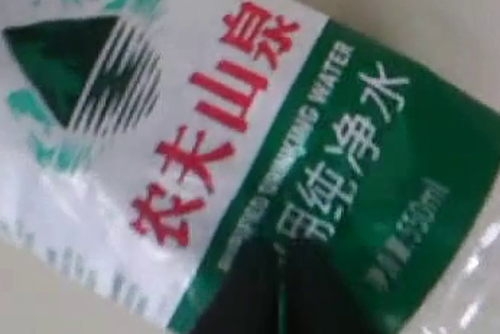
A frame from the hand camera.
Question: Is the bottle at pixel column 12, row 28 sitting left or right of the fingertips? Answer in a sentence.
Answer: To bring the tool in line with the bottle at pixel column 12, row 28, nudge it left.

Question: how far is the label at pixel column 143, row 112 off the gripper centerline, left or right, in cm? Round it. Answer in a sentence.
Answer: For the fingers to line up with the label at pixel column 143, row 112, the hand should shift 2 centimetres left.

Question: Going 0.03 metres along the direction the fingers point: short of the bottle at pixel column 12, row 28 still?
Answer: No.

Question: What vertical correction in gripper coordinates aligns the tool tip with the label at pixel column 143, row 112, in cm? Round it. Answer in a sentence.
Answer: The up/down move of the end effector in its own frame that lines it up with the label at pixel column 143, row 112 is 3 centimetres up.

